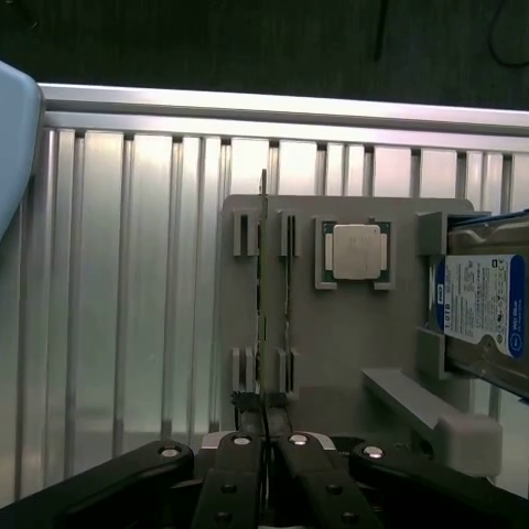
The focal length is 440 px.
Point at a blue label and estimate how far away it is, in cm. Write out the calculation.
Location: (516, 333)
Edges: (516, 357), (518, 256)
Size in pixels = sqrt((518 - 516)**2 + (357 - 256)**2) = 101 px
Actual size ~ 5.8 cm
Distance = focal length * actual size / size in pixels = 440 * 5.8 / 101 = 25.3 cm
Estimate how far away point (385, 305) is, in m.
0.356
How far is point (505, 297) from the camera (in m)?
0.255
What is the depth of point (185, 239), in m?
0.358
